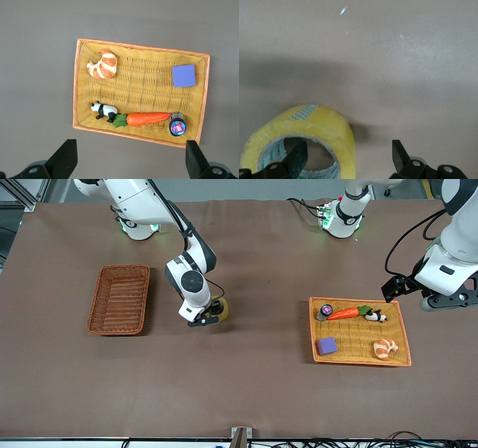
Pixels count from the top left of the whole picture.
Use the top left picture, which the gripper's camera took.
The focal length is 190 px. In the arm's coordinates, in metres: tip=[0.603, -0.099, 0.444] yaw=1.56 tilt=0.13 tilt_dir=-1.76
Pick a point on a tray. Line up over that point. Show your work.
Tray: at (141, 83)
Where the gripper would land: (156, 91)
Offset right in the image ≈ -0.049 m
Offset up in the image ≈ 0.025 m
Image right, in the arm's axes = (cos(yaw), sin(yaw)) = (cos(1.56), sin(1.56)) = (0.011, 1.000)
Image up, in the arm's axes = (-sin(yaw), cos(yaw)) = (-1.000, 0.011)
Move = offset right × image right + offset up × image up = -0.049 × (0.011, 1.000) + 0.025 × (-1.000, 0.011) = (-0.026, -0.049) m
Target = tip + move = (0.603, -0.099) + (-0.026, -0.049) = (0.577, -0.148) m
Length of the move = √((-0.026)² + (-0.049)²) = 0.055 m
Lined up to begin with (within 0.02 m)? 0.055 ≥ 0.02, so no
